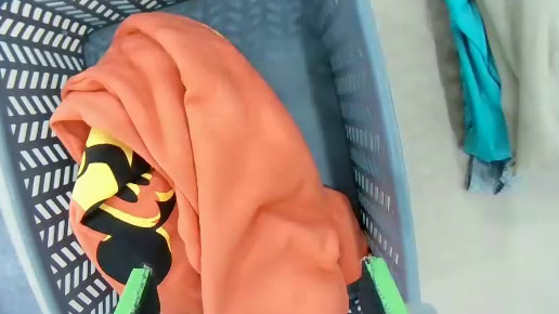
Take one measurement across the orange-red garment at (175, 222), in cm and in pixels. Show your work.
Actual span ≈ 15.6 cm
Opposite edges: (102, 273), (301, 135)
Apparent span = √((301 − 102)² + (273 − 135)²) = 242 px
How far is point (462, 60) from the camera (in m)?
0.261
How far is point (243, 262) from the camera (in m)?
0.233
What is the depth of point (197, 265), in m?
0.228
